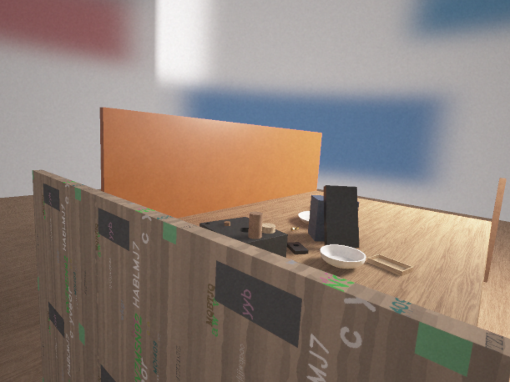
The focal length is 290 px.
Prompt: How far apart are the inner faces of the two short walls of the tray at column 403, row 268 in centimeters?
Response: 8.3cm.

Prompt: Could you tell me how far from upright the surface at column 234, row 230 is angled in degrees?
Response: 90 degrees.

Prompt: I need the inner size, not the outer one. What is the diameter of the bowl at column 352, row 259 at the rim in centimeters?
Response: 9.9cm.

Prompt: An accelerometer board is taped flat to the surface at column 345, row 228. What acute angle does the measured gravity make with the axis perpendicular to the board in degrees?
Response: 70 degrees.

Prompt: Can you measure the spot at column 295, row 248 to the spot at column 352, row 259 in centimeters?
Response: 14.3cm.

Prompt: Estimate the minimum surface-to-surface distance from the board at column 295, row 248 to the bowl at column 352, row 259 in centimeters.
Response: 3.8cm.

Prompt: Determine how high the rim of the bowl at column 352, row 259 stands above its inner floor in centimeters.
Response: 2.2cm.

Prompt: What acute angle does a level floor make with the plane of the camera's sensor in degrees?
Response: 80 degrees.

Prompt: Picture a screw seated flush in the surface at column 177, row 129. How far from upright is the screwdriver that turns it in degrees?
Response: 90 degrees.

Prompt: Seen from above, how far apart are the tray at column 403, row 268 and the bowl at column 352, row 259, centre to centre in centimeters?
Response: 11.6cm.

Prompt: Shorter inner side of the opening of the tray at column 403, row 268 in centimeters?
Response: 4.6cm.

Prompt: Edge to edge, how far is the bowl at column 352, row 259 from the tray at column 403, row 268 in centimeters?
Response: 2.4cm.

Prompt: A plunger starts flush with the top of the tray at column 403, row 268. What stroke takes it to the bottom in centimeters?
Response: 0.9cm.

